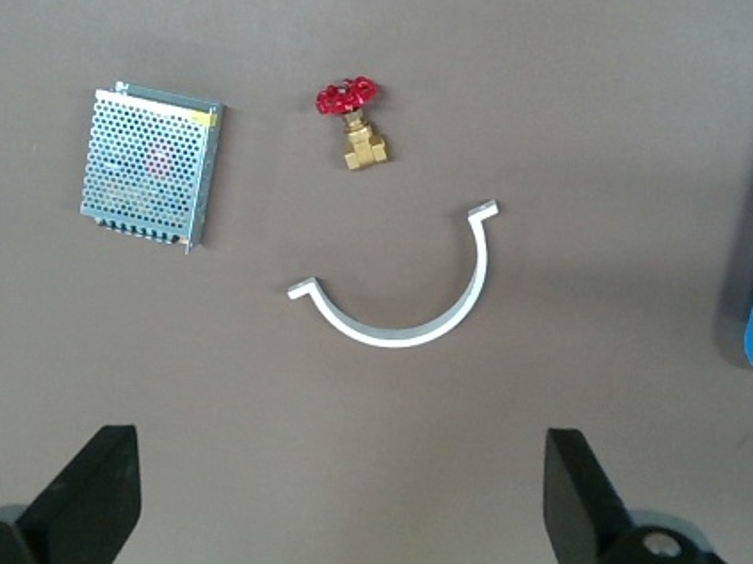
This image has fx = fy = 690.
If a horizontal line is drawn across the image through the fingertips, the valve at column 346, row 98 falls above it.
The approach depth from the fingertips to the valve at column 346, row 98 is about 0.405 meters.
